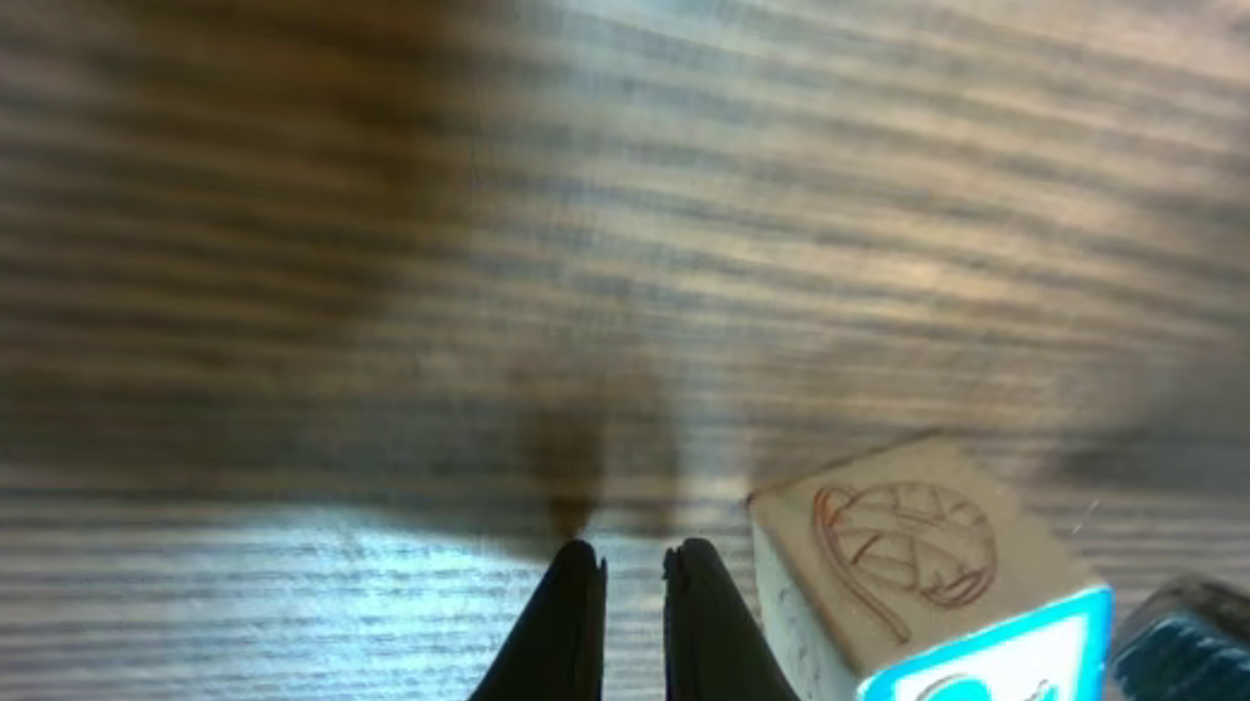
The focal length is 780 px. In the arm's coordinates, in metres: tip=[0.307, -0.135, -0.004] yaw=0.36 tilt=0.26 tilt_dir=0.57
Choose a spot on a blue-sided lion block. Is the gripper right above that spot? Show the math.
Blue-sided lion block: pixel (935, 608)
Where the gripper would land: (607, 547)
Offset right in the image ≈ 0.029 m
Offset up in the image ≈ 0.007 m (as if seen from straight overhead; perspective puts the point's pixel below the landing spot)
Image right, in the arm's axes = (cos(yaw), sin(yaw)) = (cos(0.36), sin(0.36)) = (0.936, 0.352)
Image up, in the arm's axes = (-sin(yaw), cos(yaw)) = (-0.352, 0.936)
Move = offset right × image right + offset up × image up = 0.029 × (0.936, 0.352) + 0.007 × (-0.352, 0.936) = (0.025, 0.017) m
New position = tip + move = (0.307, -0.135) + (0.025, 0.017) = (0.332, -0.118) m
Distance to move = √(0.025² + 0.017²) = 0.030 m
Lined up (within 0.02 m)? 0.030 ≥ 0.02, so no
